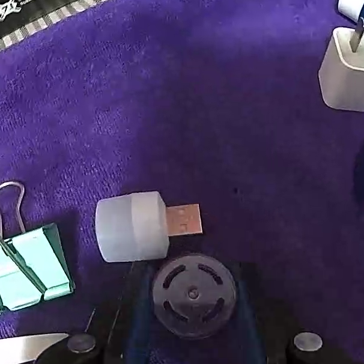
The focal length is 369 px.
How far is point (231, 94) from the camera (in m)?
0.160
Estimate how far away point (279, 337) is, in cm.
8.1
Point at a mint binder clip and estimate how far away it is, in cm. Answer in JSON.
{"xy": [13, 273], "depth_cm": 11.3}
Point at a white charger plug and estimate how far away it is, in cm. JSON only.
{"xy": [354, 69], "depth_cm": 13.4}
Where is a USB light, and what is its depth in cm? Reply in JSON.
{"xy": [132, 228], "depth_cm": 11.3}
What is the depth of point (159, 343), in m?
0.117
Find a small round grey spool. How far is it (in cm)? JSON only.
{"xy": [193, 300], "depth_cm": 10.9}
